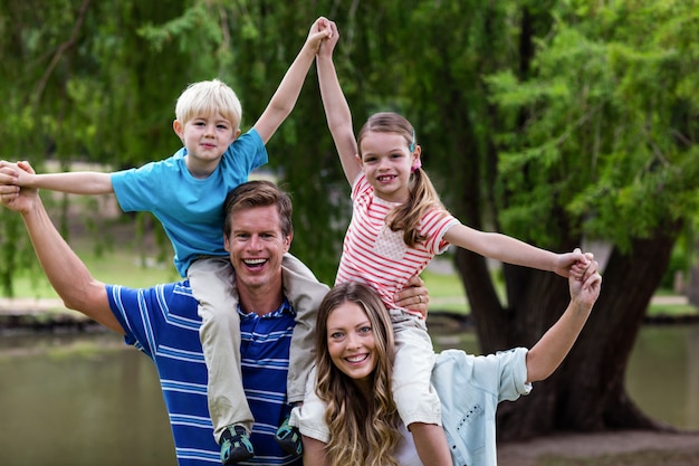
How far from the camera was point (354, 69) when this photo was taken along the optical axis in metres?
7.56

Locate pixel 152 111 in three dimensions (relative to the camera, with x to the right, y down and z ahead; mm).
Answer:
(-1489, -920, 7836)

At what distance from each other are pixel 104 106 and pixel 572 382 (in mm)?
5028

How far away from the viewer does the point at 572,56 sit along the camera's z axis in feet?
21.6

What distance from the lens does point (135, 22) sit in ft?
25.9

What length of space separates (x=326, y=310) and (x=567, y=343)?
2.06 ft

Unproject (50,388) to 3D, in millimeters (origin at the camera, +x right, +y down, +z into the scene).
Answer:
(-3713, 1929, 12891)

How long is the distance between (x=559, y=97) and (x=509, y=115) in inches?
47.9

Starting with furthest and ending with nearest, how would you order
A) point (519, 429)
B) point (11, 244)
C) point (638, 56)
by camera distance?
point (519, 429) → point (11, 244) → point (638, 56)

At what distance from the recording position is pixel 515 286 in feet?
32.4

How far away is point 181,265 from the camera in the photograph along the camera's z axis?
299 centimetres

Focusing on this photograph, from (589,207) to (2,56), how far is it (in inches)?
183

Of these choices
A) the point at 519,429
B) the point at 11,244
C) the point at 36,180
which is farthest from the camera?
the point at 519,429

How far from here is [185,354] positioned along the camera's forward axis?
2852 mm

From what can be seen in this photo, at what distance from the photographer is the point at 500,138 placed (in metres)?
7.45

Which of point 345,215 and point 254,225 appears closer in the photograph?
point 254,225

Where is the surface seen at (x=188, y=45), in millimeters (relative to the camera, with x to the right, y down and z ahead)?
(-1028, -1195, 6605)

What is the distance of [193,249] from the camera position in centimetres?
291

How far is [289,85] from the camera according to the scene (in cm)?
308

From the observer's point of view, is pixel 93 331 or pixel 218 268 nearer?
pixel 218 268

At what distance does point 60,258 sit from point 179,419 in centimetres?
55

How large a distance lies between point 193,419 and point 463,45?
19.2ft

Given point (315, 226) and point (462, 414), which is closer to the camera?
point (462, 414)
